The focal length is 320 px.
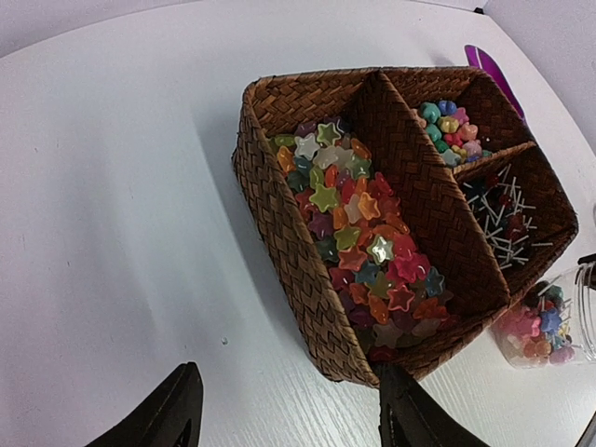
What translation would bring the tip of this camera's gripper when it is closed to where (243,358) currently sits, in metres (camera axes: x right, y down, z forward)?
(-0.029, 0.038, 0.096)

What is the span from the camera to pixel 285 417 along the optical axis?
17.9cm

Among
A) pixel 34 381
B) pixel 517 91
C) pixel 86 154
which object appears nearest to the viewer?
pixel 34 381

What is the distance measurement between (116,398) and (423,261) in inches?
9.05

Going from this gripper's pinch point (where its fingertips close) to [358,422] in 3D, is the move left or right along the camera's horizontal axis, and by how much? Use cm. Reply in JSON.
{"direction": "right", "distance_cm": 4.9}

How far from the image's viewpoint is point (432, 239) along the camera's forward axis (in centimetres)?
21.1

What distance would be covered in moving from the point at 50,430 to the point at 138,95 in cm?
27.7

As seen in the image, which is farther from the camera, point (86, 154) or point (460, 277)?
point (86, 154)

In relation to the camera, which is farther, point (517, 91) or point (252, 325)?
point (517, 91)

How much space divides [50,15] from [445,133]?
47.5 centimetres

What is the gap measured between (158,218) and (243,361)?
11.4cm

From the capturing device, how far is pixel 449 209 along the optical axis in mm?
190

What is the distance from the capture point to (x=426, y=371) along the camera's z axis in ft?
0.43

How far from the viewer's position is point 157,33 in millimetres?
283

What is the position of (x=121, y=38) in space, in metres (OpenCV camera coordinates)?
(-0.180, -0.193, 0.270)

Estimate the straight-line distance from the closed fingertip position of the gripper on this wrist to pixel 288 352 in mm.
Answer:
109

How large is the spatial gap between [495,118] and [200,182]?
0.29 meters

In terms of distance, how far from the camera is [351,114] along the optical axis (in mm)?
255

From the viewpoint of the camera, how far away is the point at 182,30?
0.29 meters

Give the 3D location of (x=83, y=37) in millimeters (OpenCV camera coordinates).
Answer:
(-230, -202, 262)

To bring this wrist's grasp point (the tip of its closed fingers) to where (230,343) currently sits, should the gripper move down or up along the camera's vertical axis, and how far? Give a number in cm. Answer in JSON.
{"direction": "down", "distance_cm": 2.8}

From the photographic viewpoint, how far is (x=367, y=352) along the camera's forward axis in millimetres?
196

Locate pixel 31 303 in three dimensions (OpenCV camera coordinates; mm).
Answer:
(-182, 60, 166)

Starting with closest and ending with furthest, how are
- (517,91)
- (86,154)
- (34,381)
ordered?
1. (34,381)
2. (86,154)
3. (517,91)

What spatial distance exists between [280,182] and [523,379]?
11.83 inches

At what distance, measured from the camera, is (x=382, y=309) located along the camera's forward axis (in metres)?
0.20
